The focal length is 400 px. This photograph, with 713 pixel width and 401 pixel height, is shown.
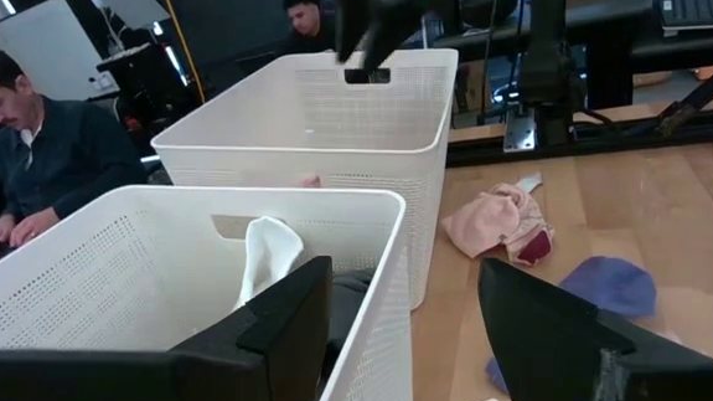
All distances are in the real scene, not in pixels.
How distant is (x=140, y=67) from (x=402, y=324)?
232.8 cm

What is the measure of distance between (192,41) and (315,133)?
11.024 feet

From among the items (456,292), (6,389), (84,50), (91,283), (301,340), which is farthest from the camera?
(84,50)

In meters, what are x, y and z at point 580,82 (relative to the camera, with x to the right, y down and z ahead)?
(0.345, -0.181, 0.615)

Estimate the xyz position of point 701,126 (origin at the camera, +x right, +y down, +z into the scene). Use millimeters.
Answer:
(532, -115, 613)

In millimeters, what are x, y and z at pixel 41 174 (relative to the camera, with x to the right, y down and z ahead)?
(-1091, -90, 1382)

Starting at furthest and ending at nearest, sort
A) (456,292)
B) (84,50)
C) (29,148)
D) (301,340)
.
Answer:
1. (84,50)
2. (29,148)
3. (456,292)
4. (301,340)

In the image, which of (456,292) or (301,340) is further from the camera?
(456,292)

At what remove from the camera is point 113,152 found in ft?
4.63

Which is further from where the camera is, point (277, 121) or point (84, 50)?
point (84, 50)

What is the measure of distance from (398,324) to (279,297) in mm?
205

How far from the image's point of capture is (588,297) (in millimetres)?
409

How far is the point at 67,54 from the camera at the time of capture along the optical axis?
337.8 cm

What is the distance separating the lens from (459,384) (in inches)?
14.83

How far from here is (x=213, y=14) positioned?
3397 millimetres

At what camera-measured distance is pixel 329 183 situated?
374mm

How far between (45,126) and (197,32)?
2.41m

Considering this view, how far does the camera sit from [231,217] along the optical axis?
350 mm

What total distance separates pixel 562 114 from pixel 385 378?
0.57 m

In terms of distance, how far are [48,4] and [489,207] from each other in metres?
4.09

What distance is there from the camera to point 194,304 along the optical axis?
42.8 centimetres

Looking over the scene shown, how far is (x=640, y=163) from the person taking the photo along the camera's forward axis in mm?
596

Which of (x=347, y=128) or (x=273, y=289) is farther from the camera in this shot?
(x=347, y=128)
